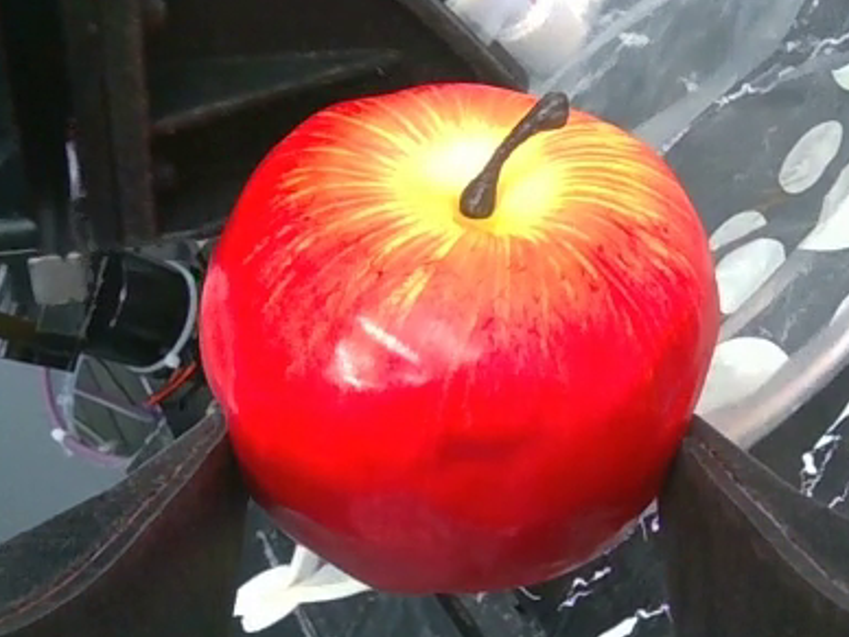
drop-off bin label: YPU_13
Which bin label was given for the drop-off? YPU_13
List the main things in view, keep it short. Apple, two dark gripper fingers, black mechanical parts, wires, patterned surface
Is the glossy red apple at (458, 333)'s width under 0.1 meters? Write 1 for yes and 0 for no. 1
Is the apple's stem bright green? No, the stem is dark brown, almost black.
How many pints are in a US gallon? There are 8 US pints in a US gallon.
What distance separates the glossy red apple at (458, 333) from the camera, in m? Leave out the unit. 0.111
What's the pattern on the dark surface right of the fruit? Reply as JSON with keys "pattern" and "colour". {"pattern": "leaf or petal shapes and thin veins", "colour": "white"}
